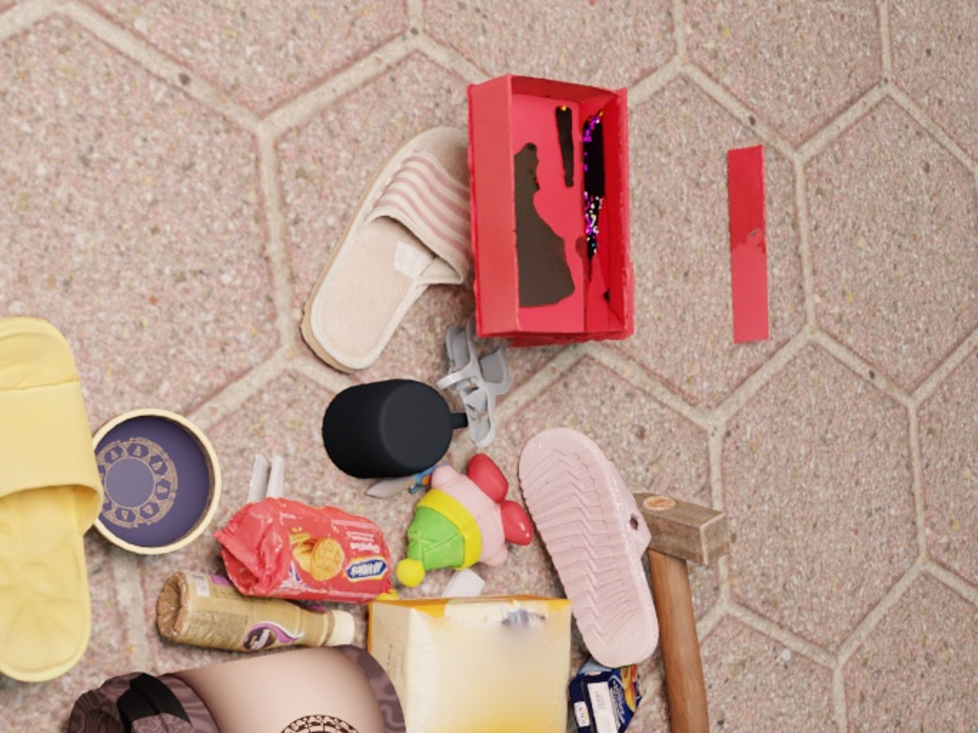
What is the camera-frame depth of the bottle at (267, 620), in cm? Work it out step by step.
Edges: (156, 602), (358, 635)
Physical span parallel to the image plane ≈ 17.0 cm
Apparent span = √((358 - 156)² + (635 - 602)²) = 205 px
Focal length ≈ 1310 px
Distance from the camera = focal length × physical span / apparent span = 1310 × 17.0 / 205 = 108.6 cm
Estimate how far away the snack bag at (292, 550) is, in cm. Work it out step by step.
Edges: (216, 540), (389, 549)
Physical span parallel to the image plane ≈ 14.4 cm
Apparent span = √((389 - 216)² + (549 - 540)²) = 173 px
Distance from the camera = focal length × physical span / apparent span = 1310 × 14.4 / 173 = 109.0 cm
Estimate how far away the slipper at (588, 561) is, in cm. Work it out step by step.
Edges: (550, 428), (647, 659)
Physical span parallel to the image plane ≈ 23.8 cm
Apparent span = √((647 - 550)² + (659 - 428)²) = 251 px
Distance from the camera = focal length × physical span / apparent span = 1310 × 23.8 / 251 = 124.2 cm
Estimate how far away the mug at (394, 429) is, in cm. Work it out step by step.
Edges: (321, 426), (467, 426)
Physical span parallel to the image plane ≈ 12.8 cm
Apparent span = 467 - 321 = 146 px
Distance from the camera = focal length × physical span / apparent span = 1310 × 12.8 / 146 = 114.8 cm
